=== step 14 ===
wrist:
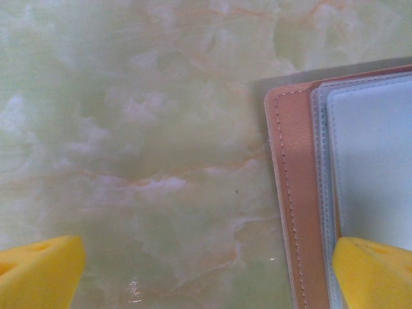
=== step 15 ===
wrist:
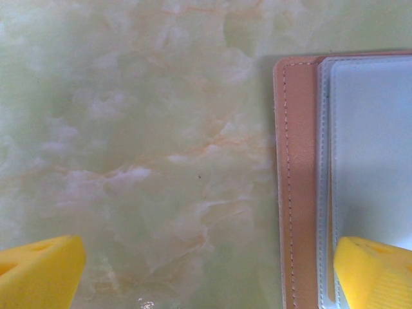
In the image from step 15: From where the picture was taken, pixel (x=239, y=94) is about 104 millimeters away.
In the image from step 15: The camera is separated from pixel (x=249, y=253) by 102 millimeters.
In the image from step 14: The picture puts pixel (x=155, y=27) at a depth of 97 millimeters.
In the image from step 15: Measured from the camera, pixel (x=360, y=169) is 93 millimeters away.
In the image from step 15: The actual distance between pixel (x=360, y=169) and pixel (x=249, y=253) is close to 53 millimeters.
